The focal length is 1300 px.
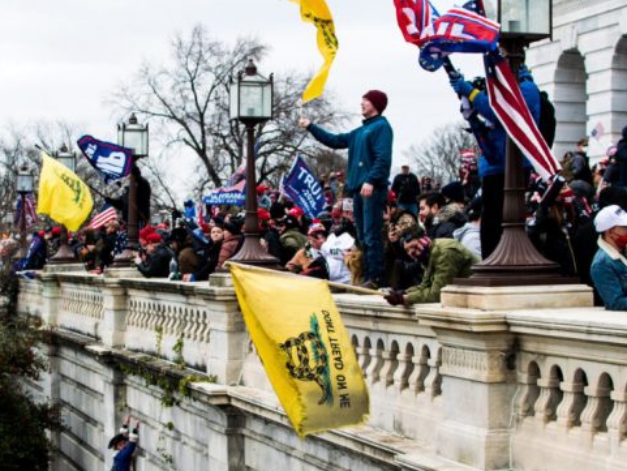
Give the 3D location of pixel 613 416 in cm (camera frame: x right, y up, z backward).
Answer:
(166, -100, -728)

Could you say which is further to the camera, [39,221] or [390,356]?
[39,221]

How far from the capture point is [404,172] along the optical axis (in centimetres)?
1707

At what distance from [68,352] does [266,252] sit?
1064 centimetres

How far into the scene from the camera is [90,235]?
86.9 feet

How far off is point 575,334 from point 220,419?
6821 mm

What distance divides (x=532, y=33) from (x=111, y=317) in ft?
38.9

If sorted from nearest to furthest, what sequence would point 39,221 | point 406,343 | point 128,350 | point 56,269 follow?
point 406,343
point 128,350
point 56,269
point 39,221

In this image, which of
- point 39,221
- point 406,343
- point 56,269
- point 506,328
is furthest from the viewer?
point 39,221

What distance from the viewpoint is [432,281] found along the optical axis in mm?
9599

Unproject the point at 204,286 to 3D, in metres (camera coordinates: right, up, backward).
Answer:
(-1.25, -0.58, -14.72)

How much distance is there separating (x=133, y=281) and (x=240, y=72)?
4387mm

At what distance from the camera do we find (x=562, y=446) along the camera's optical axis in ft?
25.4

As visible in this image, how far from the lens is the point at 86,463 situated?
72.7 feet

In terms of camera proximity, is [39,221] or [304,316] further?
[39,221]

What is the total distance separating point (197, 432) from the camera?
15.0 m

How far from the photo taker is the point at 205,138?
53.6 metres

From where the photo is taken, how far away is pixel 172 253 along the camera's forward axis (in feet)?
61.7

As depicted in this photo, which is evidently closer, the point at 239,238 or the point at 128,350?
the point at 239,238

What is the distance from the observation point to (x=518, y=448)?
8.20 metres

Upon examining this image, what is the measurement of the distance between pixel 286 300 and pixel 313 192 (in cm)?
891

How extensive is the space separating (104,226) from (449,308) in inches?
640

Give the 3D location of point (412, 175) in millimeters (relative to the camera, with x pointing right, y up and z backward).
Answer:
(1248, 757, -16478)
